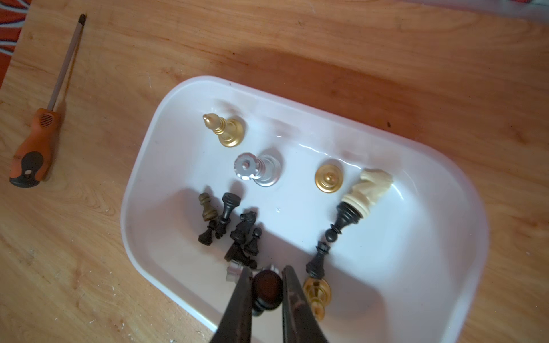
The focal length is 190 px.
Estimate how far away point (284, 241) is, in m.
0.20
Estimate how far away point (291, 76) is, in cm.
21.0
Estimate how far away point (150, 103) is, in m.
0.26
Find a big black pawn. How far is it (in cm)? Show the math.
Location: (231, 199)
Endpoints: (215, 233), (234, 194)
Size in the image = sqrt((234 - 215)**2 + (233 - 194)**2) = 43 px
Real size ~ 4.5 cm
Distance = focal length * real size / size in the image = 190 * 4.5 / 43 = 19.9 cm
